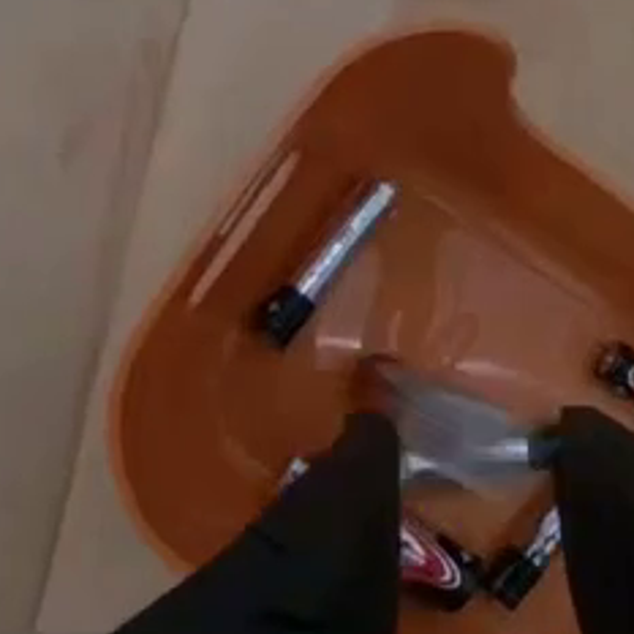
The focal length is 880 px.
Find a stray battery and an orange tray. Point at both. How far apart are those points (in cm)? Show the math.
Stray battery: pixel (287, 308), depth ≈ 18.8 cm
Orange tray: pixel (512, 268), depth ≈ 20.4 cm
Gap across the image ≈ 5.1 cm
Depth gap = 20.4 - 18.8 = 1.6 cm
Straight-line distance = √(gap across the image² + depth gap²) = √(5.1² + 1.6²) = 5.3 cm
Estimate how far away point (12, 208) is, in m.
0.19
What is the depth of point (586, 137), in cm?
21.5
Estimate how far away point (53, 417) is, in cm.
19.0
